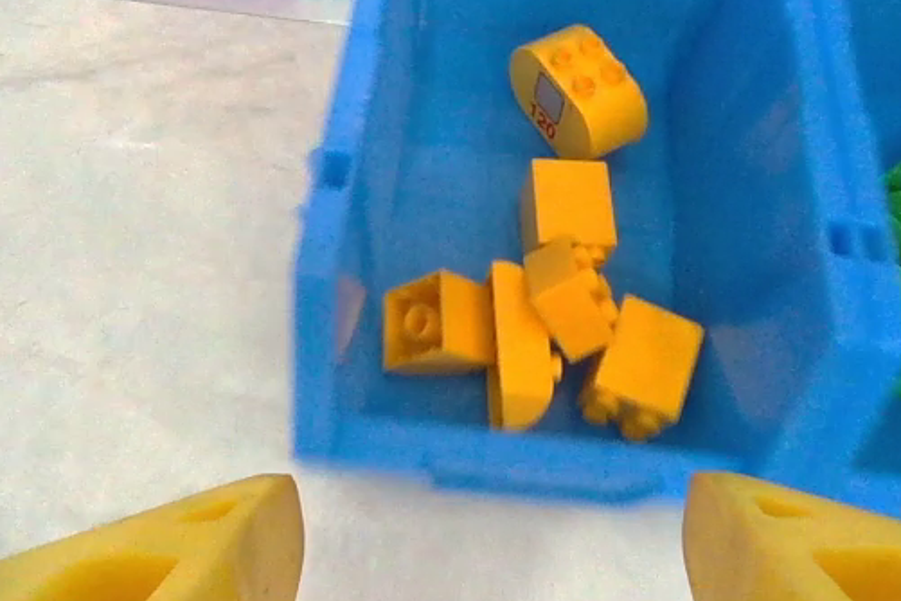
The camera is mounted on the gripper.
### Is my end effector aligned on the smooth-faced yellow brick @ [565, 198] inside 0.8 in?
No.

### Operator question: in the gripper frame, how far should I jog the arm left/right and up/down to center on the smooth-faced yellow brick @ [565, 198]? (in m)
0.031 right, then 0.035 down

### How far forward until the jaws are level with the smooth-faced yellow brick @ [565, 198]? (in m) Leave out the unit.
0.195

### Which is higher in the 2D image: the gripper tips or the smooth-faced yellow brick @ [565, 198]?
The smooth-faced yellow brick @ [565, 198].

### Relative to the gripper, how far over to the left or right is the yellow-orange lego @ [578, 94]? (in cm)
3.9 right

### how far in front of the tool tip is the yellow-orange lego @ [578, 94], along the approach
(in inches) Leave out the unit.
9.1

